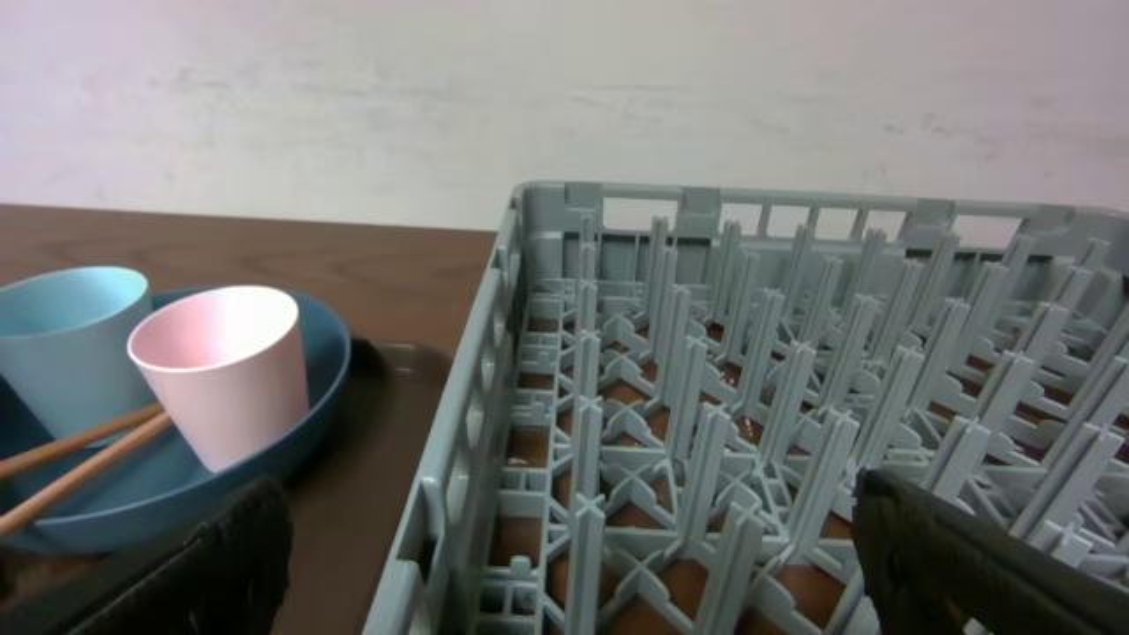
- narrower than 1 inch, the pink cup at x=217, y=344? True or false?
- False
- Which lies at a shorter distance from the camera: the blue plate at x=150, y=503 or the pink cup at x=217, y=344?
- The blue plate
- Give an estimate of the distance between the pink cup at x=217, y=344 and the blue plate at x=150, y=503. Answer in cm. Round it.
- About 10 centimeters
